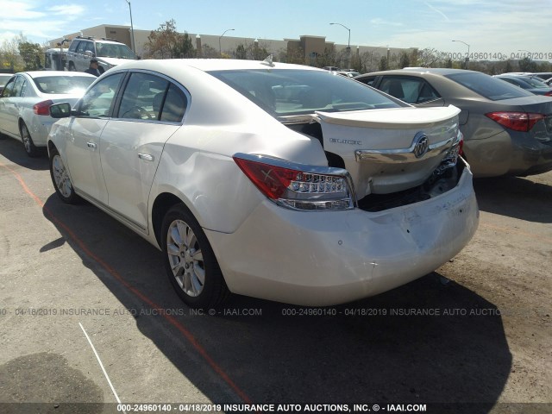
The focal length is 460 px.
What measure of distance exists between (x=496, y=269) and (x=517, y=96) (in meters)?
3.23

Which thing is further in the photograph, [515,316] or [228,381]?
[515,316]

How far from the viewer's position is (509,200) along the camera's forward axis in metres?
5.76

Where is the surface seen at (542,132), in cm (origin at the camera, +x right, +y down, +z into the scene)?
(317, -89, 540)

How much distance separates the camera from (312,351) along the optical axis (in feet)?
8.97

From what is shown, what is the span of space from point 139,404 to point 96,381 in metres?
0.34

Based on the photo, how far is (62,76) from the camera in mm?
9047

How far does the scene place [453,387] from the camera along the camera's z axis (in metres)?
2.41

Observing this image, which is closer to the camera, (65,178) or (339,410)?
(339,410)

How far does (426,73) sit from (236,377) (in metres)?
5.41

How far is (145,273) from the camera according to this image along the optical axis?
378 centimetres

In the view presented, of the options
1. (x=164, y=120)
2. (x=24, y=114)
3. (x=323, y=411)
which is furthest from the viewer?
(x=24, y=114)

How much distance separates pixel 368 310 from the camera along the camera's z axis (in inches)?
124

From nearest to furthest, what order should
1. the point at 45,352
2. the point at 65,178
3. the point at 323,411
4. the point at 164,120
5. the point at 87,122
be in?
the point at 323,411, the point at 45,352, the point at 164,120, the point at 87,122, the point at 65,178

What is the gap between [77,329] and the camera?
9.86 ft

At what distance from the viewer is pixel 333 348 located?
2754 millimetres

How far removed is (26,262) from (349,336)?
2.94 meters

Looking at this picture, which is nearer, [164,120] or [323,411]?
[323,411]

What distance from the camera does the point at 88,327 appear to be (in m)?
3.03

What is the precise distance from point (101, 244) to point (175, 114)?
1.81 metres

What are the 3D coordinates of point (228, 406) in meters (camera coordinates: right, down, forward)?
(-0.24, 1.02, 2.31)

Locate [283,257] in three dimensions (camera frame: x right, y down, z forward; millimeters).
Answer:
(39, 271, 2441)

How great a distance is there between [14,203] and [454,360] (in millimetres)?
5496
